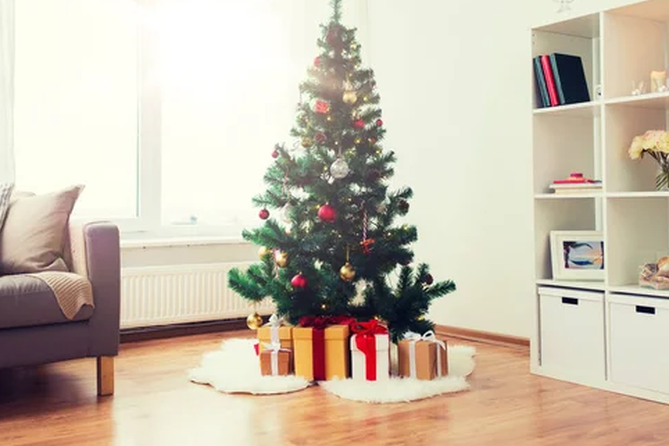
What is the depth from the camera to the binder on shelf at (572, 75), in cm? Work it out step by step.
Edges: (563, 53), (575, 103)
Real size across the line of sight ~ 21.2 cm
Apparent size = sqrt((575 - 563)**2 + (103 - 53)**2) = 51 px
Focal length ~ 810 px
Depth = focal length * real size / apparent size = 810 * 21.2 / 51 = 336.7 cm
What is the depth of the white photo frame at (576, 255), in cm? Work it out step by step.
Edges: (550, 255), (603, 255)
Real size across the line of sight ~ 21.8 cm
Apparent size = 603 - 550 = 53 px
Depth = focal length * real size / apparent size = 810 * 21.8 / 53 = 333.2 cm
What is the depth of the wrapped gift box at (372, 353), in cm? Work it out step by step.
Edges: (370, 319), (371, 381)
Real size across the line of sight ~ 23.8 cm
Apparent size = sqrt((371 - 370)**2 + (381 - 319)**2) = 62 px
Depth = focal length * real size / apparent size = 810 * 23.8 / 62 = 310.9 cm
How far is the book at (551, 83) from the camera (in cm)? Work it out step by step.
Edges: (544, 55), (555, 106)
Real size across the line of sight ~ 21.6 cm
Apparent size = sqrt((555 - 544)**2 + (106 - 55)**2) = 52 px
Depth = focal length * real size / apparent size = 810 * 21.6 / 52 = 336.5 cm
